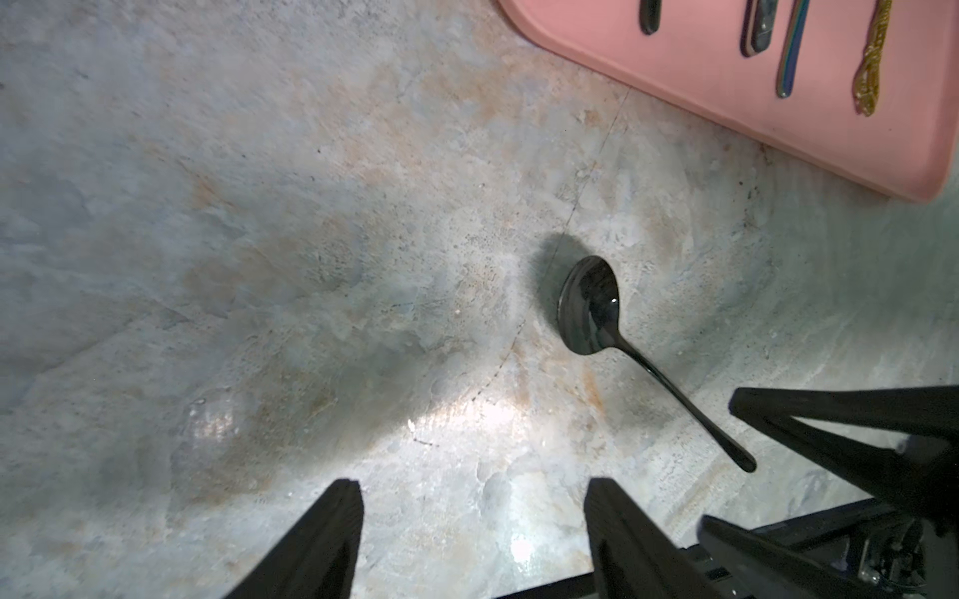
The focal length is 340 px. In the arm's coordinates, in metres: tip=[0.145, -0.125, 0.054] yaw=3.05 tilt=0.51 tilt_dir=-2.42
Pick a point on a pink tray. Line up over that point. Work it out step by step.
Pink tray: at (587, 32)
Where the gripper would land: (433, 420)
Offset right in the picture ~ 0.068 m
Offset up in the picture ~ 0.152 m
Picture right, in the arm's axes = (cos(yaw), sin(yaw)) = (cos(3.05), sin(3.05)) = (-0.996, 0.091)
Picture up, in the arm's axes = (-sin(yaw), cos(yaw)) = (-0.091, -0.996)
Move = offset right * picture right + offset up * picture up = 0.068 * (-0.996, 0.091) + 0.152 * (-0.091, -0.996) = (-0.082, -0.145) m
Target = tip + move = (0.145, -0.125) + (-0.082, -0.145) = (0.063, -0.270) m
Distance to move = sqrt((-0.082)**2 + (-0.145)**2) = 0.167 m
Already lined up (within 0.02 m)? 0.167 >= 0.02, so no
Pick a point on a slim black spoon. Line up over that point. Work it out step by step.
Slim black spoon: at (587, 315)
Where the gripper would land: (433, 420)
Offset right in the picture ~ 0.072 m
Offset up in the picture ~ 0.039 m
Picture right, in the arm's axes = (cos(yaw), sin(yaw)) = (cos(3.05), sin(3.05)) = (-0.996, 0.091)
Picture up, in the arm's axes = (-sin(yaw), cos(yaw)) = (-0.091, -0.996)
Move = offset right * picture right + offset up * picture up = 0.072 * (-0.996, 0.091) + 0.039 * (-0.091, -0.996) = (-0.075, -0.032) m
Target = tip + move = (0.145, -0.125) + (-0.075, -0.032) = (0.070, -0.157) m
Distance to move = sqrt((-0.075)**2 + (-0.032)**2) = 0.082 m
Already lined up (within 0.02 m)? 0.082 >= 0.02, so no
